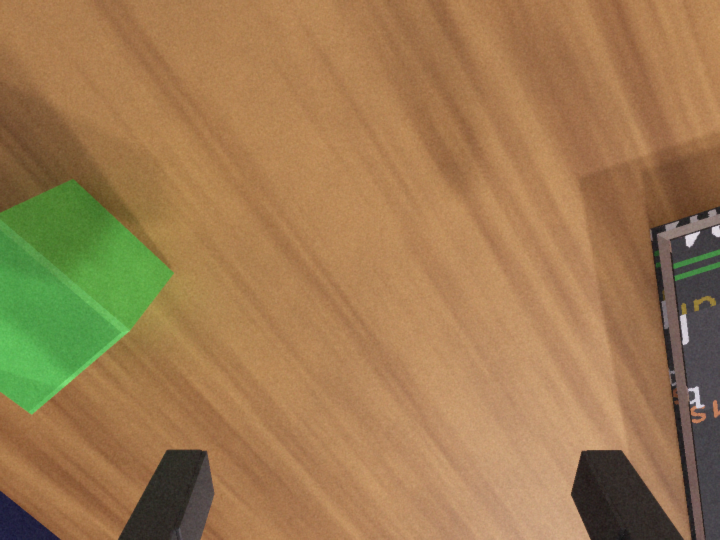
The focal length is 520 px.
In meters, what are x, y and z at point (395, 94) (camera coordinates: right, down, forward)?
(0.010, -0.049, 0.144)

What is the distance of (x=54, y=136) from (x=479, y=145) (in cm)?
12.0

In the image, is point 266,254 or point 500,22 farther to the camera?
point 266,254

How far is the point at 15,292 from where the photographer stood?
12.2 centimetres

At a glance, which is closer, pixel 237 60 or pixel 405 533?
pixel 237 60

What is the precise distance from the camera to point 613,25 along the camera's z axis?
139 millimetres

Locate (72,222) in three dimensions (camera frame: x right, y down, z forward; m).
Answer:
(-0.075, -0.012, 0.136)

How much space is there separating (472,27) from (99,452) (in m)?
0.187

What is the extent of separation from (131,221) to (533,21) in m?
0.127

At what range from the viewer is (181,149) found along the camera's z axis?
148mm

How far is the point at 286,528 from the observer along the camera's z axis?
0.676 feet

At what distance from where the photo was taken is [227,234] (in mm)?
158

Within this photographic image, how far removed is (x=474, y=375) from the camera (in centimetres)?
18.1

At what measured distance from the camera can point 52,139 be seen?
146mm

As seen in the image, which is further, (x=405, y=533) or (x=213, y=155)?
(x=405, y=533)

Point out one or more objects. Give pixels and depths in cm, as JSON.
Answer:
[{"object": "cube", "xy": [66, 290], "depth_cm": 12.2}]

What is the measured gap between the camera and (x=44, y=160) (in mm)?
148

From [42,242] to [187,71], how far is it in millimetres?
58
